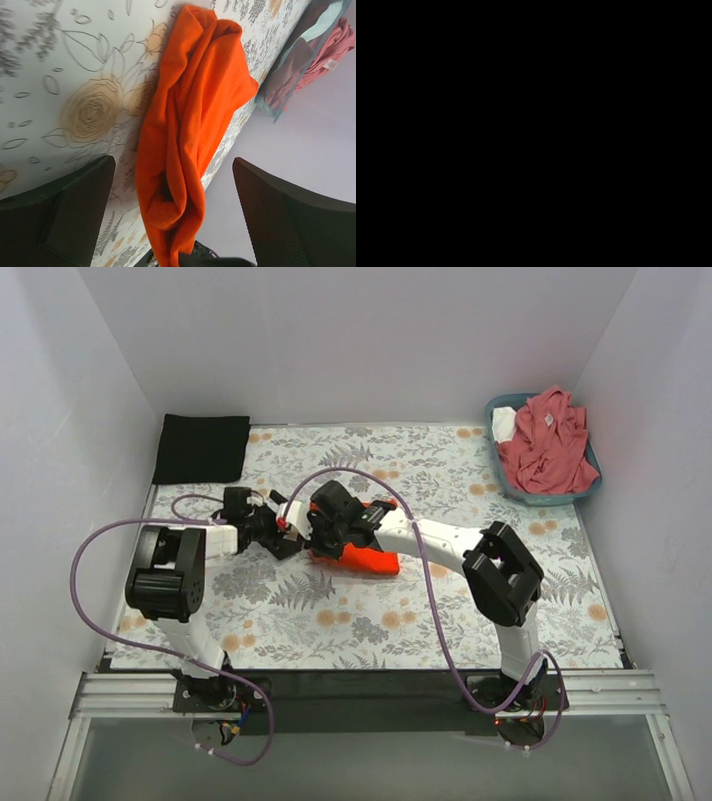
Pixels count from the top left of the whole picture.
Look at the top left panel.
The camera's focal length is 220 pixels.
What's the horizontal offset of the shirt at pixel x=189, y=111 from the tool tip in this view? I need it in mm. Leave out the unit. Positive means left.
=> -12
